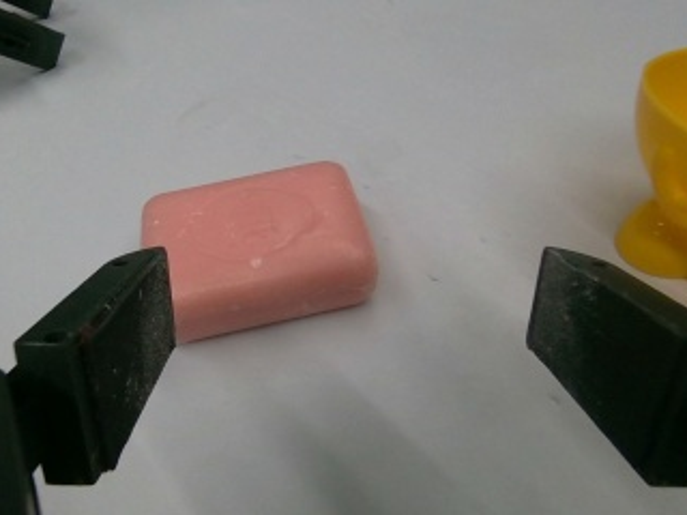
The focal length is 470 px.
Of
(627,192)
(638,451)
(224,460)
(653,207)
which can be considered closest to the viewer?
(638,451)

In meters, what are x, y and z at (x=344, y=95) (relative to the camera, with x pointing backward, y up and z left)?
(-0.242, 0.084, 0.000)

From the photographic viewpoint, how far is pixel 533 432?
0.140 metres

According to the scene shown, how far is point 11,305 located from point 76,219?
1.76 inches

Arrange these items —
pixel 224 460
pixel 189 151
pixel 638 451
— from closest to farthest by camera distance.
pixel 638 451 < pixel 224 460 < pixel 189 151

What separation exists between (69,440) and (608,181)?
0.686 ft

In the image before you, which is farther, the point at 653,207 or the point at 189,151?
the point at 189,151

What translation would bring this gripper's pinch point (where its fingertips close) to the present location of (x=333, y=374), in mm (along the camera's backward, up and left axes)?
(-39, -32, 5)

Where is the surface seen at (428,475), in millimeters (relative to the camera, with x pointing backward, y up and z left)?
(-133, -62, -24)

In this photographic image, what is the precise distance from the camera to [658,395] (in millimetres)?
70

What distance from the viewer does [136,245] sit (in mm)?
186

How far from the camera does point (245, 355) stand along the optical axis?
15.6 centimetres

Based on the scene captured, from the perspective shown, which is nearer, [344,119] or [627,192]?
[627,192]

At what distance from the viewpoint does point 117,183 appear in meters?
0.209

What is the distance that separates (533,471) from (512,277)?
0.066 metres

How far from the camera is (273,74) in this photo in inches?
10.08

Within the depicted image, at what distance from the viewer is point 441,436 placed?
140 mm

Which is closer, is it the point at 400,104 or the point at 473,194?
the point at 473,194

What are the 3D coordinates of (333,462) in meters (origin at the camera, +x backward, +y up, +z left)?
(-0.136, -0.060, 0.003)

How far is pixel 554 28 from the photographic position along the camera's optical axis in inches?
10.66

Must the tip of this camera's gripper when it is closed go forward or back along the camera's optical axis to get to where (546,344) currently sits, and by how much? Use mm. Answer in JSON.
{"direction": "back", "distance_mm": 17}

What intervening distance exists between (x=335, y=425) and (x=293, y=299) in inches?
1.61

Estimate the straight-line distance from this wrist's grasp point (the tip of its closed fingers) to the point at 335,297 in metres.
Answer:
0.041

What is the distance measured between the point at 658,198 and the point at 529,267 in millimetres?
45

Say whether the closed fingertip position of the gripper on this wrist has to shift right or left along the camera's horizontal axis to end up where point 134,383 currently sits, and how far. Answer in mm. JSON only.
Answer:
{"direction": "left", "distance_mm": 37}

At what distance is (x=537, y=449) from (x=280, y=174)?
0.120 m

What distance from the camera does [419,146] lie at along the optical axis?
0.216 metres
